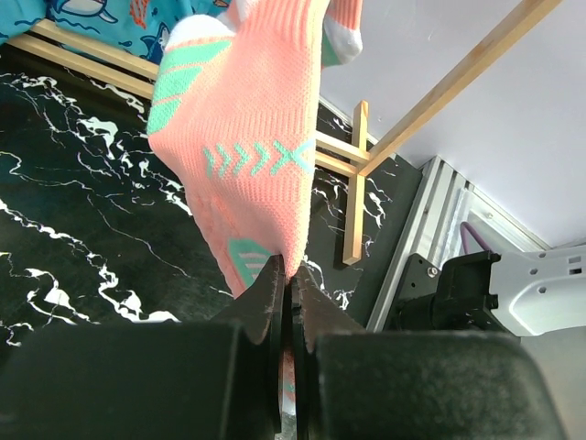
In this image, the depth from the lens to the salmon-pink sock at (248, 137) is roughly 5.4 inches.
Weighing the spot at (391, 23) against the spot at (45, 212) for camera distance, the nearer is the spot at (45, 212).
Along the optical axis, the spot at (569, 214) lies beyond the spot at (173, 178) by 7.5 inches.
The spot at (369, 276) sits 18.3 inches from the camera.
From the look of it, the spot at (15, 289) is 11.9 inches from the camera.
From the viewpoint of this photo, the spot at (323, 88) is 22.5 inches away.
